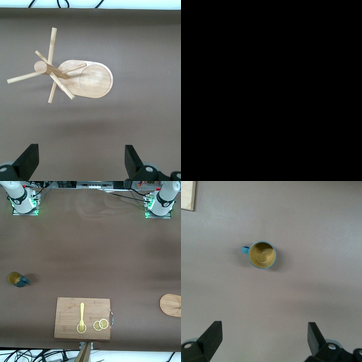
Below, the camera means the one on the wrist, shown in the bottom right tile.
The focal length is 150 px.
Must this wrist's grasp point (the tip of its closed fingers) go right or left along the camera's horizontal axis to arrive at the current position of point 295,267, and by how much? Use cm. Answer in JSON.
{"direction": "right", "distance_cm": 9.4}

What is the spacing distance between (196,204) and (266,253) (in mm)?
284

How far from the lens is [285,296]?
54.6cm

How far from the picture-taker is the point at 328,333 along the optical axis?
57.2 cm

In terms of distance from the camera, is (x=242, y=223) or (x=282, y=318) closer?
(x=242, y=223)

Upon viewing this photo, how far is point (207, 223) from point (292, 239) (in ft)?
0.967

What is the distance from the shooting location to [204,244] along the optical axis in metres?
0.515

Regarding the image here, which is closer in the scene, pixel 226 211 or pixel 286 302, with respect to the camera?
pixel 226 211

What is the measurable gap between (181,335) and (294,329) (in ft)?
1.463

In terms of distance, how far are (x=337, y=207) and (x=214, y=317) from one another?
1.961 ft

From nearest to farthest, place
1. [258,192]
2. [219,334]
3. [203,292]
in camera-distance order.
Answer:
[219,334] < [258,192] < [203,292]

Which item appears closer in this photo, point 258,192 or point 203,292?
point 258,192

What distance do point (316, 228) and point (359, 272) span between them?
22.9 centimetres

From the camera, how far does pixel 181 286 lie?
545 millimetres

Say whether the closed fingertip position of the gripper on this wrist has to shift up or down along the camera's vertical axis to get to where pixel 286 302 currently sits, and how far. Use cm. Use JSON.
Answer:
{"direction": "down", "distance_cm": 5.7}

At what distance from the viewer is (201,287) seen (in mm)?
544

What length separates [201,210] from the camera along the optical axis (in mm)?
495

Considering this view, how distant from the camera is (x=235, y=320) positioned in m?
0.567

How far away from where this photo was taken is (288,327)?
570 mm

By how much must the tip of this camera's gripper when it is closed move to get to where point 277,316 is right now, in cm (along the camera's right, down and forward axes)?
(3.0, 11.4, 39.8)

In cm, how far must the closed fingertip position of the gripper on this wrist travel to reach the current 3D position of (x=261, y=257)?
37.2

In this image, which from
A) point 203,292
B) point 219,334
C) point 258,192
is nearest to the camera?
point 219,334

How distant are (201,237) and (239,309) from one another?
0.293m

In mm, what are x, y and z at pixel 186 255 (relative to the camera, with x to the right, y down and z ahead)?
(-300, -55, 524)

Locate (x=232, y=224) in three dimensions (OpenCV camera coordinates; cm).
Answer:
(-13.2, -15.9, 50.2)

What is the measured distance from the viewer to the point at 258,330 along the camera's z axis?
1.884ft

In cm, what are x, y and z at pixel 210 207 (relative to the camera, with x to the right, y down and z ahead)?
(-20.4, -21.5, 49.2)
